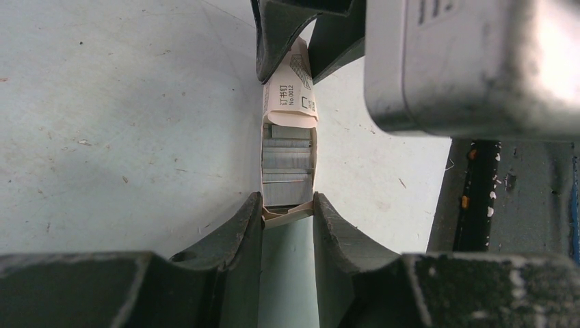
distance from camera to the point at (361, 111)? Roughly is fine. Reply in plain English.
About 20 centimeters from the camera.

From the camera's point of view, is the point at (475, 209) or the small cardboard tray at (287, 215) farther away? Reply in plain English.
That would be the point at (475, 209).

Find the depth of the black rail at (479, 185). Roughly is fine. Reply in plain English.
The depth is 21 centimeters.

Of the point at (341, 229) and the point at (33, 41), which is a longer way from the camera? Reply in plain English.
Probably the point at (33, 41).

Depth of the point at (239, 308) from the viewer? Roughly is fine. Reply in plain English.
About 7 centimeters from the camera.

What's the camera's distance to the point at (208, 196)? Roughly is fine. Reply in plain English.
Somewhere near 15 centimeters.

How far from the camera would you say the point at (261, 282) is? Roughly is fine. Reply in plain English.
It's about 14 centimeters away.

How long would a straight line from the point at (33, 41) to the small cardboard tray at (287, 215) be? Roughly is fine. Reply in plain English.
~17 centimeters

